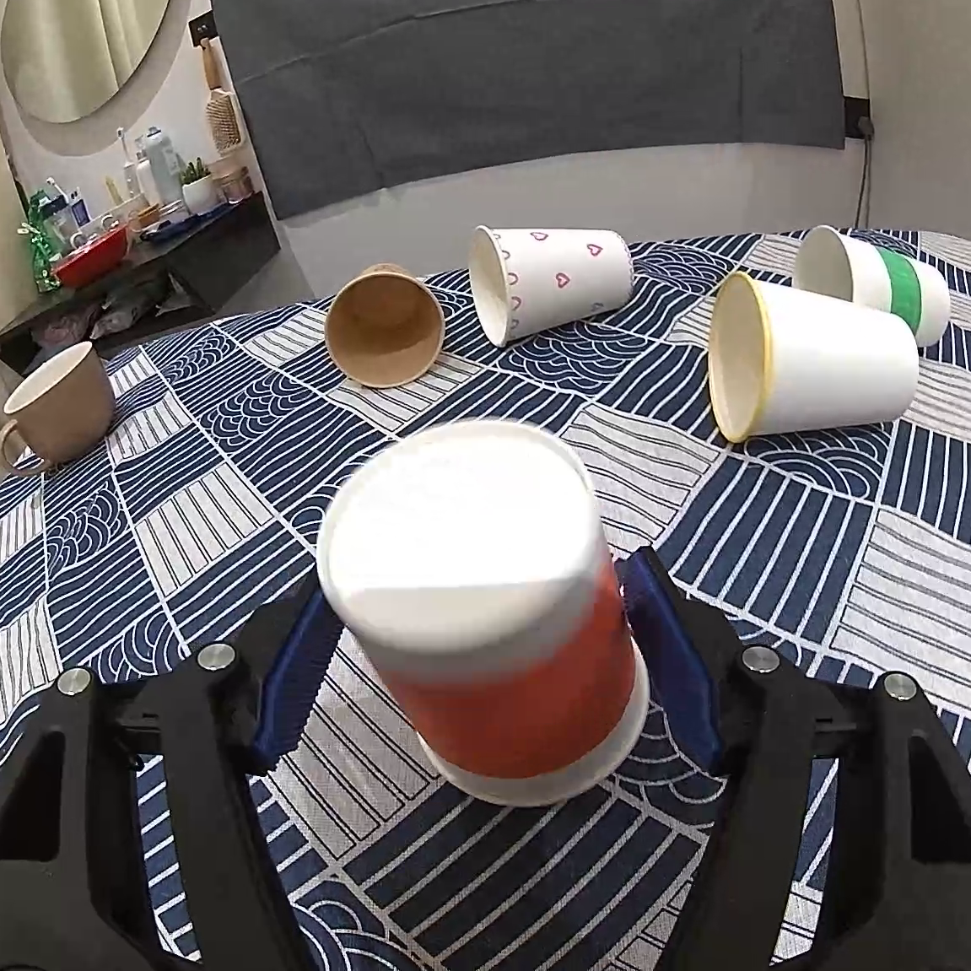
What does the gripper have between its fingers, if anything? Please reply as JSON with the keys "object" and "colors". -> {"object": "cup", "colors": ["white", "red"]}
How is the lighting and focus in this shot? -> Bright, with the nearest cup overexposed and slightly blurred
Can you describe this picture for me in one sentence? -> A black two-fingered gripper is over a table with a navy and white patterned cloth, where several paper cups lie on their sides and a brown mug sits off to the left, with a mirror and a shelf of toiletries in the background.
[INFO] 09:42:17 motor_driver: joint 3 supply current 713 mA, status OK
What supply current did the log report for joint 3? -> The log reported a supply current of 713 mA for joint 3.
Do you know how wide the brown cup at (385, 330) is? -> About 71 mm
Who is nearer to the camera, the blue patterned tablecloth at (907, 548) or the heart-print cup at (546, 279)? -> The blue patterned tablecloth
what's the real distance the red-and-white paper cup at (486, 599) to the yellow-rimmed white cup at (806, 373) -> About 166 mm
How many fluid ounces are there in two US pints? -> Two US pints equal 32 US fluid ounces.
